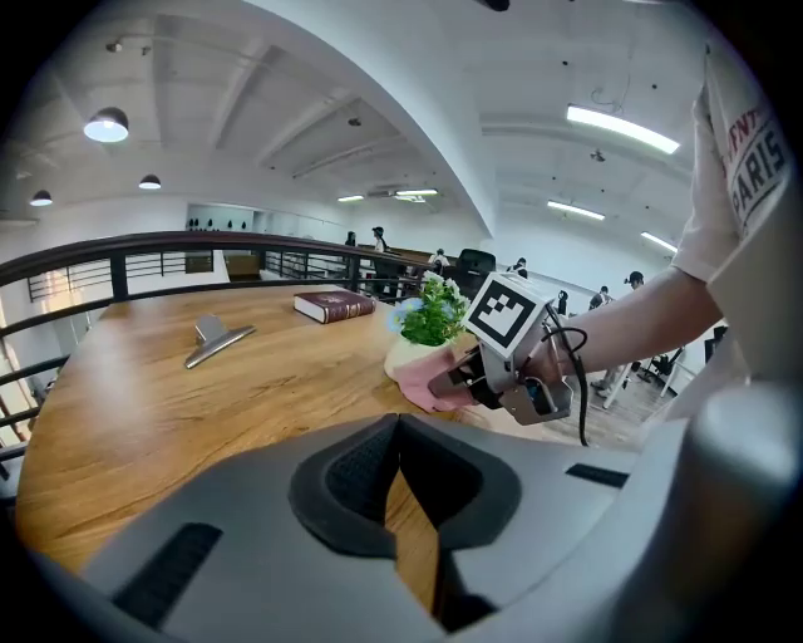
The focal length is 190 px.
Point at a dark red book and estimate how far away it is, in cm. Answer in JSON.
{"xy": [335, 307], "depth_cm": 50.0}
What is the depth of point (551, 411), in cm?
15.1
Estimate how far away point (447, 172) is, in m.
1.843
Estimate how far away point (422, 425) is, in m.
0.091
